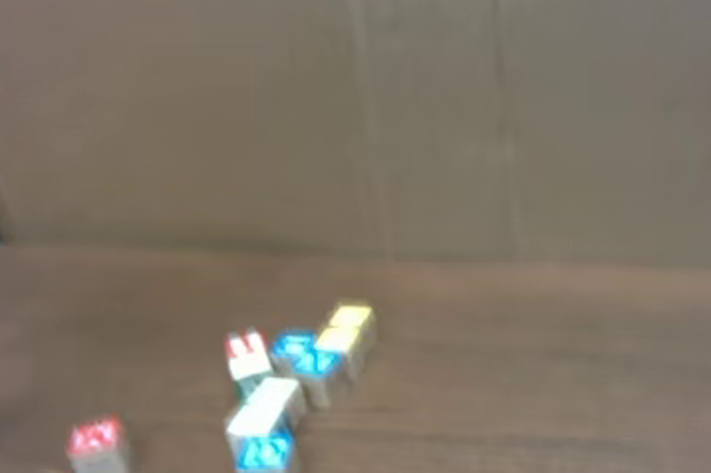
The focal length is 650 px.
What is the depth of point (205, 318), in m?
0.641
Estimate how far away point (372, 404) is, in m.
0.477
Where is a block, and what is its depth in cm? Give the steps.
Pixel: (100, 442)
Opposite edges: (73, 462), (126, 446)
Span in the image = sqrt((126 - 73)**2 + (462 - 446)**2) = 55 px
True span ~ 3.5 cm
Depth = focal length * true span / span in the image = 650 * 3.5 / 55 = 41.4 cm
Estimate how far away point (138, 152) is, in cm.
80.1
